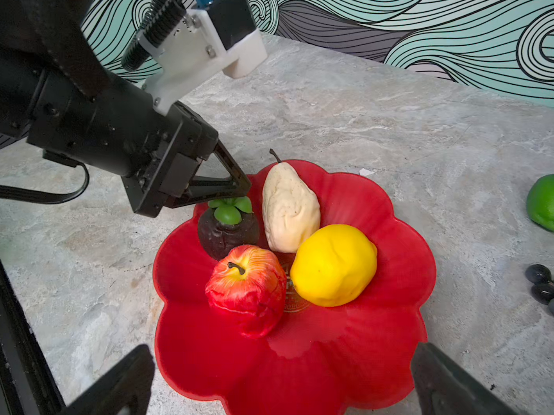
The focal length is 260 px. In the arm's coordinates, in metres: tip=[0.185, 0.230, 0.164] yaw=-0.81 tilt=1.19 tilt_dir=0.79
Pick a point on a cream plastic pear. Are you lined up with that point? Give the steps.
Cream plastic pear: at (288, 208)
Going straight down, the gripper lands at: (290, 405)
Offset right in the image ~ 0.004 m
Offset up in the image ~ 0.149 m
Image right, in the arm's axes = (cos(yaw), sin(yaw)) = (cos(-0.81), sin(-0.81)) = (0.689, -0.724)
Image up, in the arm's axes = (-sin(yaw), cos(yaw)) = (0.724, 0.689)
Move = offset right * image right + offset up * image up = 0.004 * (0.689, -0.724) + 0.149 * (0.724, 0.689) = (0.111, 0.100) m
Target = tip + move = (0.185, 0.230) + (0.111, 0.100) = (0.296, 0.330) m
Distance to move = sqrt(0.111**2 + 0.100**2) = 0.149 m
Lined up (within 0.02 m)? 0.149 >= 0.02, so no
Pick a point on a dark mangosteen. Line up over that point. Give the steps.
Dark mangosteen: at (227, 233)
Going straight down, the gripper lands at: (290, 405)
Offset right in the image ~ -0.055 m
Offset up in the image ~ 0.122 m
Image right, in the arm's axes = (cos(yaw), sin(yaw)) = (cos(-0.81), sin(-0.81)) = (0.689, -0.724)
Image up, in the arm's axes = (-sin(yaw), cos(yaw)) = (0.724, 0.689)
Move = offset right * image right + offset up * image up = -0.055 * (0.689, -0.724) + 0.122 * (0.724, 0.689) = (0.050, 0.124) m
Target = tip + move = (0.185, 0.230) + (0.050, 0.124) = (0.235, 0.354) m
Distance to move = sqrt(0.050**2 + 0.124**2) = 0.134 m
Already lined up (within 0.02 m)? 0.134 >= 0.02, so no
